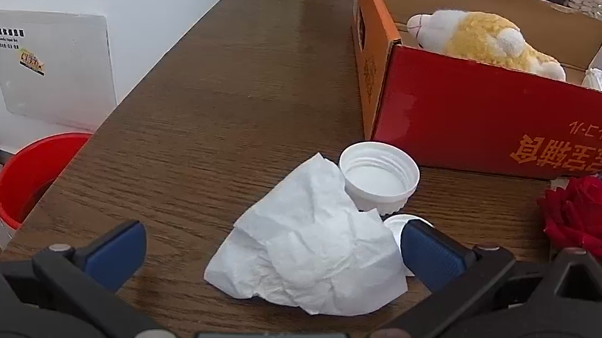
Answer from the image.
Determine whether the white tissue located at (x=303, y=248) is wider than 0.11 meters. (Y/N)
N.

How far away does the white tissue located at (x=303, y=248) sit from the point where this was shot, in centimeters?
13.9 centimeters.

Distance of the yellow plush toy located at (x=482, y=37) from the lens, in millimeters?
243 millimeters.

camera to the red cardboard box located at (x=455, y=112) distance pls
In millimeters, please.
197 millimeters.

